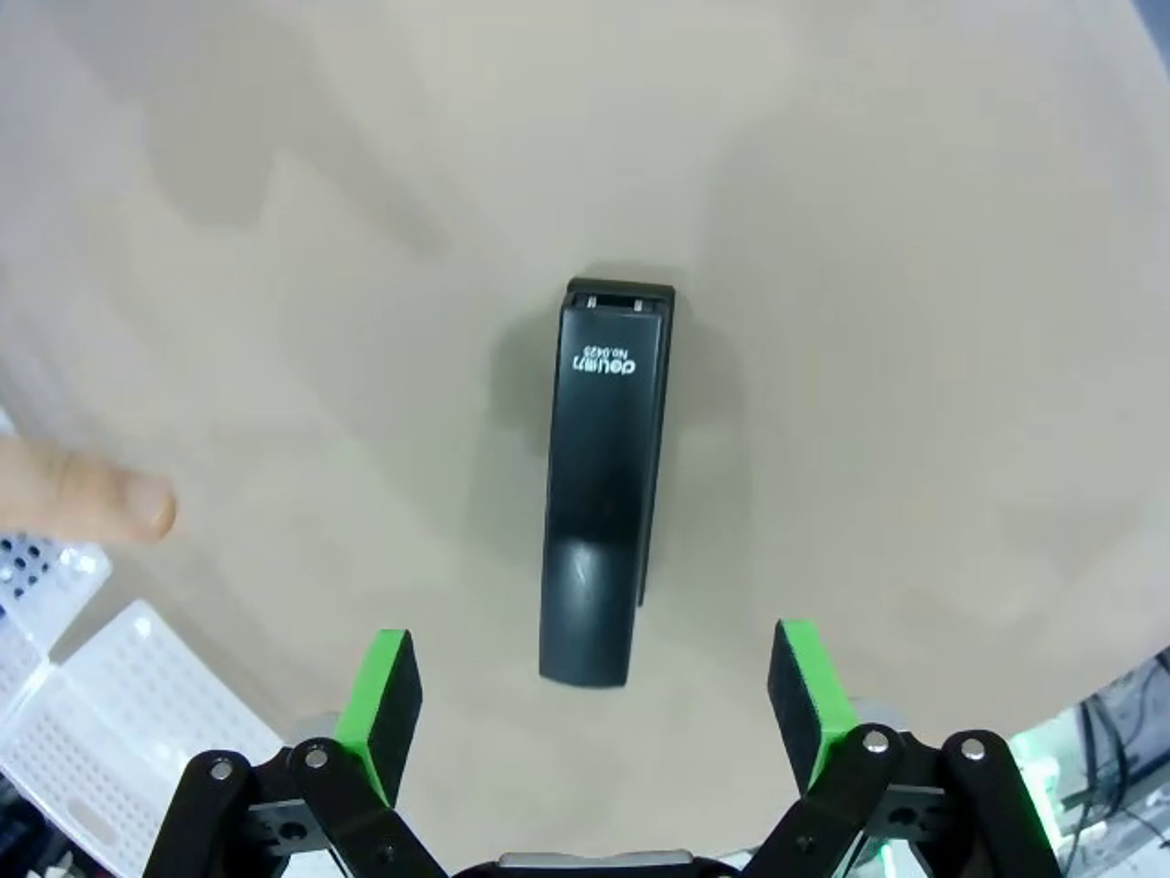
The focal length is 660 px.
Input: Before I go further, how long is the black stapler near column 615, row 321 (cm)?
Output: 11.8
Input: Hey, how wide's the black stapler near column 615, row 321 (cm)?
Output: 2.9
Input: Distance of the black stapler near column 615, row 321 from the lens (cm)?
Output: 16.8
